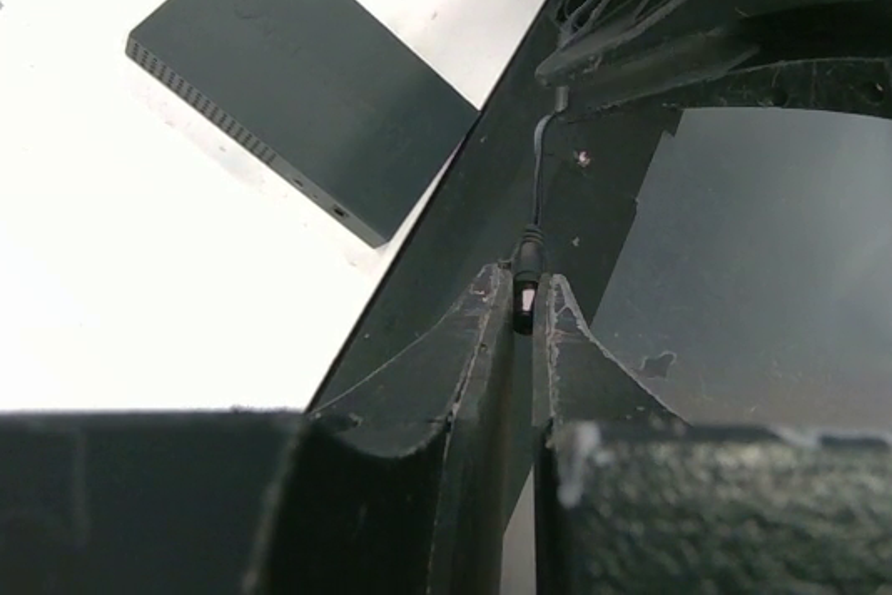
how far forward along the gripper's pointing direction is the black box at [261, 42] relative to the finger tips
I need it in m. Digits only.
0.212
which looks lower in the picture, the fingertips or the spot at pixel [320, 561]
the spot at pixel [320, 561]
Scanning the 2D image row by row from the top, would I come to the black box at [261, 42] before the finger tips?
yes
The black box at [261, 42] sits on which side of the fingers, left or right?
left
